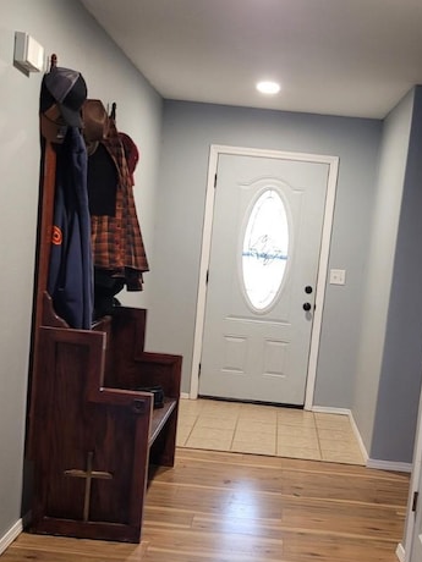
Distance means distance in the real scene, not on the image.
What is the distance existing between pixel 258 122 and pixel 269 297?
138 cm

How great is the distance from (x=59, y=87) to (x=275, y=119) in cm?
313

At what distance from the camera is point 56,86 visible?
118 inches

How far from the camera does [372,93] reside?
4791mm

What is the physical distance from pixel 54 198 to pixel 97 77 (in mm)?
952

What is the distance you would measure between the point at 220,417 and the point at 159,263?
4.49 ft

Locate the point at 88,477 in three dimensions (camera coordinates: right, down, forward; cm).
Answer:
(-54, 87, 322)

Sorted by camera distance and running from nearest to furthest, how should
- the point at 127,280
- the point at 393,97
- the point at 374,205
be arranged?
the point at 127,280, the point at 393,97, the point at 374,205

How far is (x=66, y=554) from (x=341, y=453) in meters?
2.29

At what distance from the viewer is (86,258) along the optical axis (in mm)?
3251

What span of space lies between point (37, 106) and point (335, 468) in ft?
9.09

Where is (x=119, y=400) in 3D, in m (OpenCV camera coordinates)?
(-0.40, 0.52, 3.20)

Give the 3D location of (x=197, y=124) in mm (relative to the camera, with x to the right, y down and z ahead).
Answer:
(-96, -1224, 5956)

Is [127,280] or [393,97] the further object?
[393,97]

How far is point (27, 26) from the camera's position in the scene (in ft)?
9.46

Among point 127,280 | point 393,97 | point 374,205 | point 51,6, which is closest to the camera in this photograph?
point 51,6

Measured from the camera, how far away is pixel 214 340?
238 inches

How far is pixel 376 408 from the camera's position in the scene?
4588mm

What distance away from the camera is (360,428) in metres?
5.21

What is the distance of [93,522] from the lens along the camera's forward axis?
324 centimetres

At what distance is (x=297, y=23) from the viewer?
3425 mm

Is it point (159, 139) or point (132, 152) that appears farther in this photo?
point (159, 139)

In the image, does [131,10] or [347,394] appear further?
[347,394]
